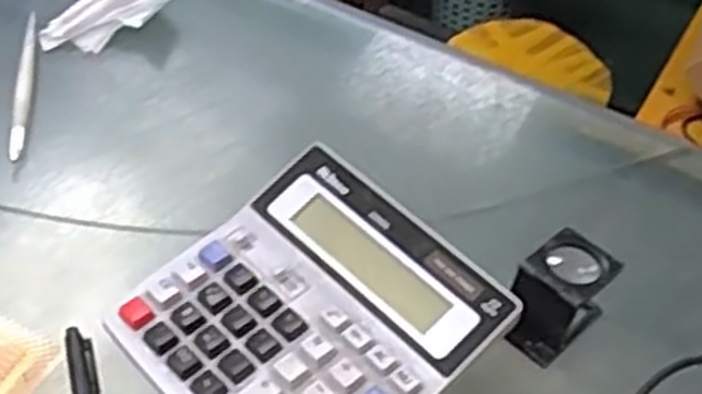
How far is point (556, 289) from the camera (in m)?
0.49
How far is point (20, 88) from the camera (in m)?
0.62
